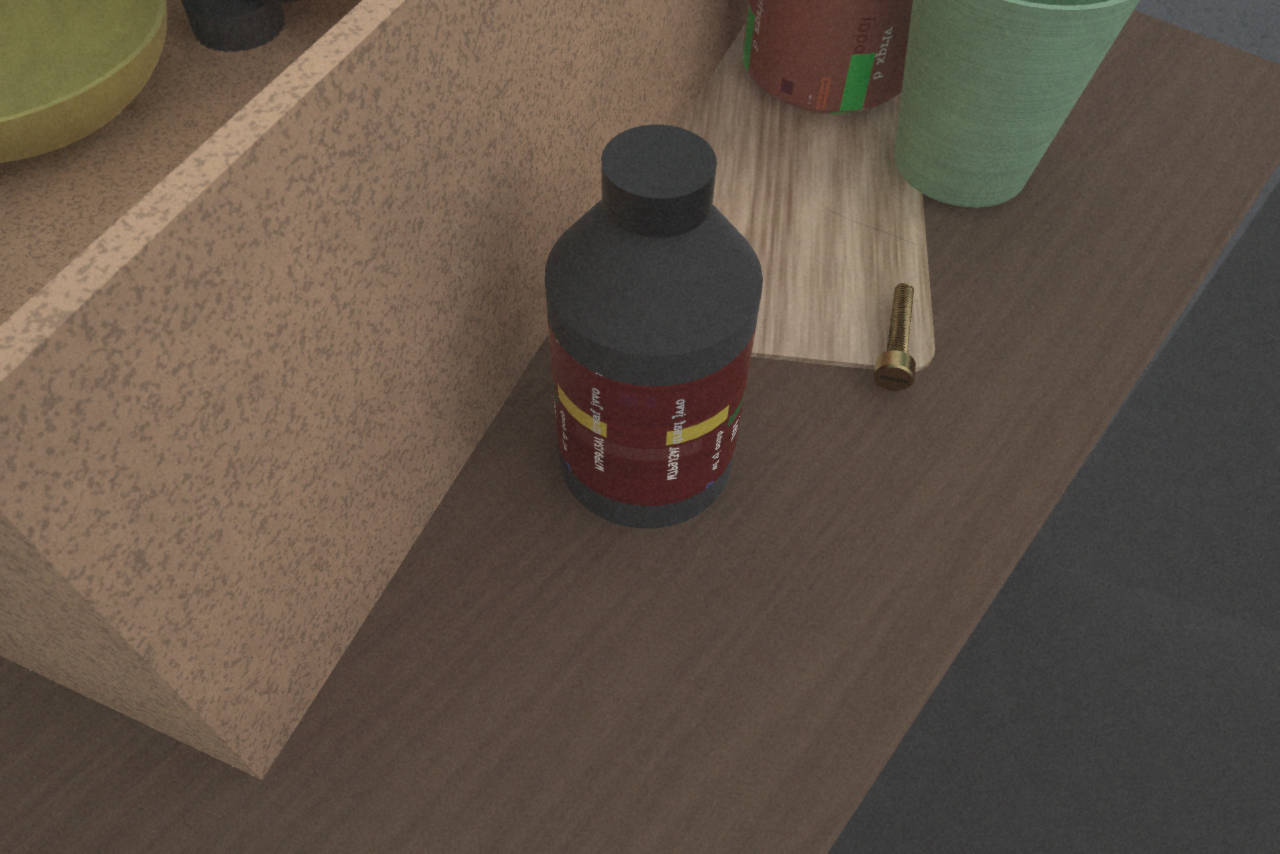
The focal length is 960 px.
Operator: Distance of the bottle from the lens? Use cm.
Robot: 26.1cm
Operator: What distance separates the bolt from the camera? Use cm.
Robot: 36.3cm
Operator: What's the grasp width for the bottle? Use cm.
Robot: 5.9cm
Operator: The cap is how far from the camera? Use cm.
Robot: 48.6cm
